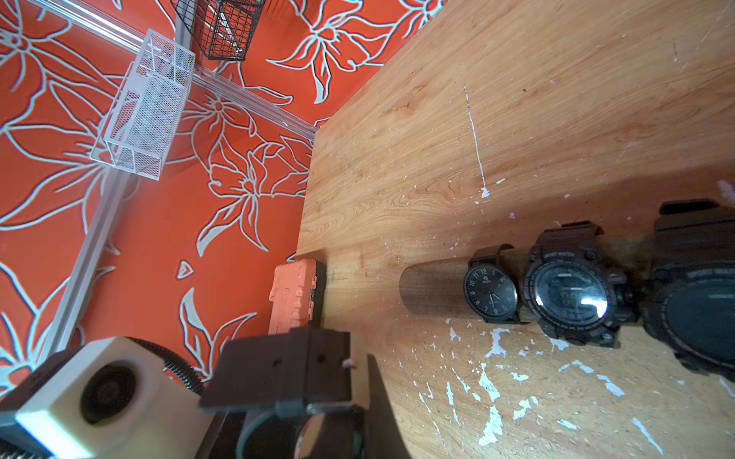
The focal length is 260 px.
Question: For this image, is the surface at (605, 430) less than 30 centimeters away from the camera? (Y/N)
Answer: Y

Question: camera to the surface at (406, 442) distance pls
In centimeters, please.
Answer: ~29.2 centimeters

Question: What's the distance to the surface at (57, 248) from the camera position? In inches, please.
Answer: ~20.0 inches

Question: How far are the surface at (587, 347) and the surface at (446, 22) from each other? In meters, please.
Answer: ~0.496 meters

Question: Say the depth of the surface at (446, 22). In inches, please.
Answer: ~18.0 inches

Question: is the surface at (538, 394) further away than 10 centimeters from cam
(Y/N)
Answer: Y

